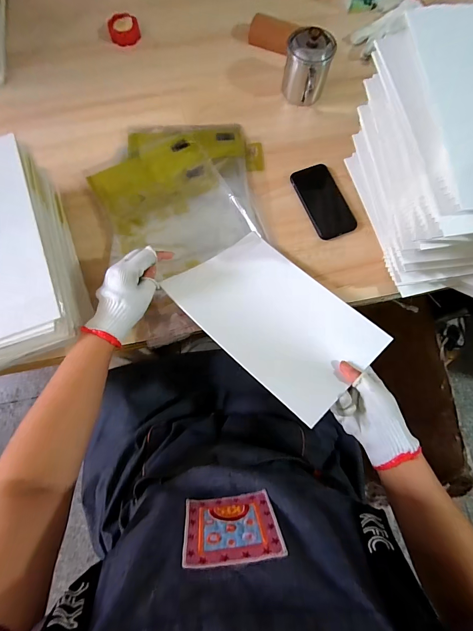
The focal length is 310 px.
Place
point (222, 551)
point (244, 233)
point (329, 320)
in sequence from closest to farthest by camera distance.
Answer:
1. point (222, 551)
2. point (329, 320)
3. point (244, 233)

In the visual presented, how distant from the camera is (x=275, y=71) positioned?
647 mm

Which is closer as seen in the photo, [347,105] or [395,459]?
[395,459]

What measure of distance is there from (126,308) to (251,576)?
12.45 inches

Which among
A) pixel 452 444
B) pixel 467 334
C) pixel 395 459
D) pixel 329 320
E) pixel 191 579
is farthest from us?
pixel 467 334

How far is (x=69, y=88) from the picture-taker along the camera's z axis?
66.5cm

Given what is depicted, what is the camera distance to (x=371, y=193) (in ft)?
1.755

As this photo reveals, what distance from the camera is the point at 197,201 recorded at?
58.6cm

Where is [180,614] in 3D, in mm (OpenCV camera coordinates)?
(-35, 188, 195)

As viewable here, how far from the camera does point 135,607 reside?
200 mm

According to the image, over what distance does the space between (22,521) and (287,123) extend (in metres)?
0.752

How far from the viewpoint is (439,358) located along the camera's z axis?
85.7cm

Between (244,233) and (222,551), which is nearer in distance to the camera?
(222,551)

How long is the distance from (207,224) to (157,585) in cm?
50.3

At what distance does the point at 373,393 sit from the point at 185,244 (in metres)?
0.391

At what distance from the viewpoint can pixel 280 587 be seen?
216mm

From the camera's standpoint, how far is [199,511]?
29.1cm

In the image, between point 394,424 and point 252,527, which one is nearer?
point 252,527

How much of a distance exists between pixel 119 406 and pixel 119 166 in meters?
0.443

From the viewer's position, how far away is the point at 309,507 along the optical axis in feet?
0.961

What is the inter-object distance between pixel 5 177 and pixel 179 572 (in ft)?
1.667

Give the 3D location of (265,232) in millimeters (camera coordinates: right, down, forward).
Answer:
(52, -151, 565)

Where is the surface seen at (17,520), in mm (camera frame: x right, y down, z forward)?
(-192, 180, 272)
